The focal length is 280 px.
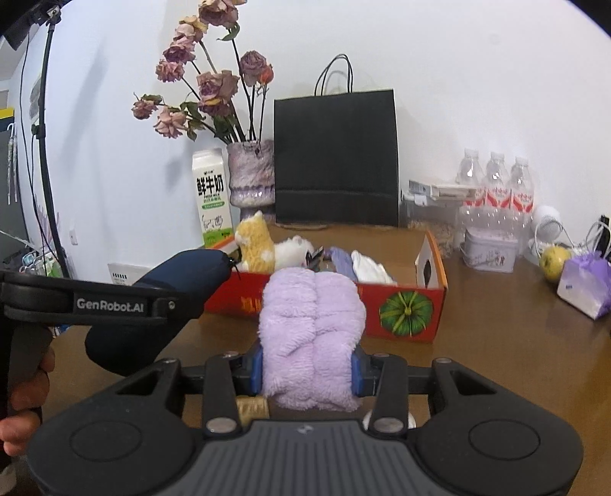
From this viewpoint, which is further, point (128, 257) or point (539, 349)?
point (128, 257)

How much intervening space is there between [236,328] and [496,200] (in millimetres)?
541

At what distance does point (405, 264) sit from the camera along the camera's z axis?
1.601 ft

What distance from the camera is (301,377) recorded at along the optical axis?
10.8 cm

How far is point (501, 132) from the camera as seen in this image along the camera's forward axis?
1.478ft

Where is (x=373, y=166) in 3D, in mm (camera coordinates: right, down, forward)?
(123, -200, 487)

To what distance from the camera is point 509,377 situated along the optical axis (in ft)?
0.728

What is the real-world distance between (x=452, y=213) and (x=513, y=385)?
0.354 metres

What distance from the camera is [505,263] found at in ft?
1.451

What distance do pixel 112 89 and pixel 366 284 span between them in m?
1.188

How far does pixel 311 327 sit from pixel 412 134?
57.2cm

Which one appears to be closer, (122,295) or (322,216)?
(122,295)

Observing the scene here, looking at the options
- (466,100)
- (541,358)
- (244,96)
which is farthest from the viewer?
(244,96)

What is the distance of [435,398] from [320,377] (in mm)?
49

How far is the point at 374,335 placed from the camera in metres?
0.309

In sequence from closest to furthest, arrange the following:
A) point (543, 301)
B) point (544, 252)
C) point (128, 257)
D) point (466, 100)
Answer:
point (543, 301) < point (544, 252) < point (466, 100) < point (128, 257)

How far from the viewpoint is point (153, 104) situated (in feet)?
1.693

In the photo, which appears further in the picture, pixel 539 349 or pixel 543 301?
pixel 543 301

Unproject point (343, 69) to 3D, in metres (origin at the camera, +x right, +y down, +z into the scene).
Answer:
(0.083, -0.466, 0.517)

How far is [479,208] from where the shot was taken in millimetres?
493

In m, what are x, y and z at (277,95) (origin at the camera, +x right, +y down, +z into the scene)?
(-0.071, -0.438, 0.590)

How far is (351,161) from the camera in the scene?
1.644 feet

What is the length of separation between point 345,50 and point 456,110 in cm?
28.1
